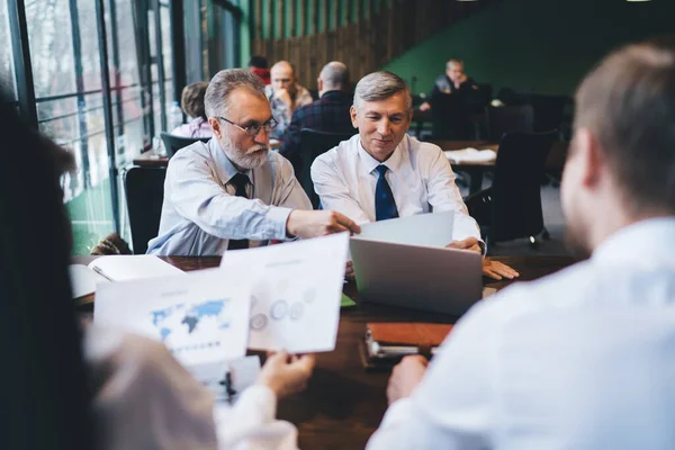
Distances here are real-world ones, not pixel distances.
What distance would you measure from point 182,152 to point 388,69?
8.89 m

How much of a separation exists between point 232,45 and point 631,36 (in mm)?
6475

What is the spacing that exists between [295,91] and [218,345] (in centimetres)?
537

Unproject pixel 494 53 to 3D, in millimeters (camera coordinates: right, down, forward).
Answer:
(2641, -2887, 10672)

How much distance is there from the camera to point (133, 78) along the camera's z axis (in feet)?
17.3

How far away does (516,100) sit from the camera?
8492 mm

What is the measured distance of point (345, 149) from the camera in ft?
8.88

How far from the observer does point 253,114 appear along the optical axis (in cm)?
225

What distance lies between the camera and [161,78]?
6125mm

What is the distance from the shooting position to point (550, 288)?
0.77 m

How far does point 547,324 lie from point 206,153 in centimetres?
176

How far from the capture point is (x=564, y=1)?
406 inches

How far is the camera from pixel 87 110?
4.34m

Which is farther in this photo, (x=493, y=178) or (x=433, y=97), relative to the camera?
(x=433, y=97)

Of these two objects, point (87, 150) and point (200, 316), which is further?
point (87, 150)

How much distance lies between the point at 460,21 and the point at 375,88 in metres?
8.67

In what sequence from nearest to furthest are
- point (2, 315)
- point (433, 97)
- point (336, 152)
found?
1. point (2, 315)
2. point (336, 152)
3. point (433, 97)

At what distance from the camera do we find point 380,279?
1626 mm

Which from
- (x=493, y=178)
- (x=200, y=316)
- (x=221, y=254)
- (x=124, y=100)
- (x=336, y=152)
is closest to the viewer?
(x=200, y=316)

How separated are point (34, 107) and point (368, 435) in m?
2.62

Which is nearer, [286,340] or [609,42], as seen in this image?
[286,340]

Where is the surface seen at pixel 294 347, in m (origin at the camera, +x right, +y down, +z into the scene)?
(-0.08, 0.24, 1.24)

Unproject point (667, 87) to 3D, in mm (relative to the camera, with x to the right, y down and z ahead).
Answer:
(388, -162, 745)
